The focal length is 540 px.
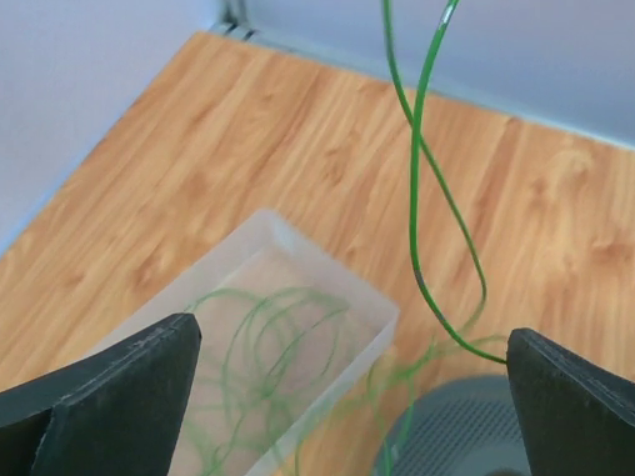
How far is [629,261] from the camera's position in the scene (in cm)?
54.1

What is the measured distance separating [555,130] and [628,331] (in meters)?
0.27

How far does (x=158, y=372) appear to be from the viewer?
124mm

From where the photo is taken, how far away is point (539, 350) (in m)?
0.12

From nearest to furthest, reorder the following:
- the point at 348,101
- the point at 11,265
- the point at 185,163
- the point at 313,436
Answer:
the point at 313,436, the point at 11,265, the point at 185,163, the point at 348,101

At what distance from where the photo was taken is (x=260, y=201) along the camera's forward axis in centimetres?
60.3

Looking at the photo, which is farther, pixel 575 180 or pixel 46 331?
pixel 575 180

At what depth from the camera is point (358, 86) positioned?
70.3cm

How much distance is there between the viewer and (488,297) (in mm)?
526

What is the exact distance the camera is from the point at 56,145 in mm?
609

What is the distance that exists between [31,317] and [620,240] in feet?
1.99

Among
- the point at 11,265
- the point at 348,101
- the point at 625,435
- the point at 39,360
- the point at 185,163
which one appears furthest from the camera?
the point at 348,101

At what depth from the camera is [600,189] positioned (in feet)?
1.96

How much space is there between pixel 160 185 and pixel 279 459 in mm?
337

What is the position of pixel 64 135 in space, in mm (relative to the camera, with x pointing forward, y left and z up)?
(615, 277, 112)

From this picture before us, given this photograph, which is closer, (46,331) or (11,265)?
(46,331)

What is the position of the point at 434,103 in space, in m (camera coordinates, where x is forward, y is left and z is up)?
(0.683, -0.148, 0.170)

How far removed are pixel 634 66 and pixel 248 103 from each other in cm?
47.2

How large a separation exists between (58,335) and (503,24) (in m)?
0.61

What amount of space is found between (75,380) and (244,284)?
0.45 meters

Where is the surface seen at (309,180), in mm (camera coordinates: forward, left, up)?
(618, 8, 64)

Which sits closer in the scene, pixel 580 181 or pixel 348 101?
pixel 580 181

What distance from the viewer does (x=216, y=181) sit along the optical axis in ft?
2.04
